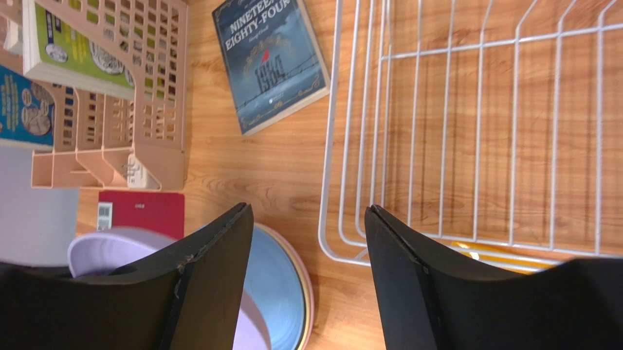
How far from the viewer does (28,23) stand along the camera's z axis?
1.229ft

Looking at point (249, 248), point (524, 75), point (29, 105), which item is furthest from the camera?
point (29, 105)

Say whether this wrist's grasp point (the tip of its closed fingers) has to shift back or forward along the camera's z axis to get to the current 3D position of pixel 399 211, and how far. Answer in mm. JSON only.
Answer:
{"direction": "forward", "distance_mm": 202}

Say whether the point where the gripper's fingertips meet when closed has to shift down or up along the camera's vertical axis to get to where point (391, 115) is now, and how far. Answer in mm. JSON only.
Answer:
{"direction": "up", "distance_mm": 85}

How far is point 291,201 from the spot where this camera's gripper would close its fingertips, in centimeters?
27.3

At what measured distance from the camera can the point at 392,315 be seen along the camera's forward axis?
100mm

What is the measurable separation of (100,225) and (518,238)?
0.70m

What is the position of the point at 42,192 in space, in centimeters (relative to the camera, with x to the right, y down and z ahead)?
(-56.5, 4.0, 66.2)

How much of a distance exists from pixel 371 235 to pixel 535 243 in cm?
24.7

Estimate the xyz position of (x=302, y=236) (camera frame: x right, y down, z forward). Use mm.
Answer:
(-6, 81, 410)

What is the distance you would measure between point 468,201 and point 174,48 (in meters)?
0.49

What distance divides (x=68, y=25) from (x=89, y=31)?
0.85 inches

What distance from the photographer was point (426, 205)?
338 millimetres

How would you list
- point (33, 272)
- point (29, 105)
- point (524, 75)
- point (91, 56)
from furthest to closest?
1. point (29, 105)
2. point (91, 56)
3. point (524, 75)
4. point (33, 272)

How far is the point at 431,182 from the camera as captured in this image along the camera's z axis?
0.34 meters

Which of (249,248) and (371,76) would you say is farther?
(371,76)

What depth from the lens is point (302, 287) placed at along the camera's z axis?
36.8cm

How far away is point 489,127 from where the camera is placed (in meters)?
0.31

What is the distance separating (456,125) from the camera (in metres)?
0.33

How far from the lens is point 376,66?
373mm

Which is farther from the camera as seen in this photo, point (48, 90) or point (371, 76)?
point (48, 90)

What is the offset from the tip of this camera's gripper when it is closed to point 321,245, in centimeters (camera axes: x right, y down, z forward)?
(1.3, 4.4, 11.9)

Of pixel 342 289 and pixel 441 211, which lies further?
pixel 342 289

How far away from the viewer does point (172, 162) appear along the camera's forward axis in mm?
508

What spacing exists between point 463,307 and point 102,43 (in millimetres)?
512

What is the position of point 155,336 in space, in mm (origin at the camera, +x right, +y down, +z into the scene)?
(-31, 33, 63)

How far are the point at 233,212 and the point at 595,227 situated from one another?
0.31 meters
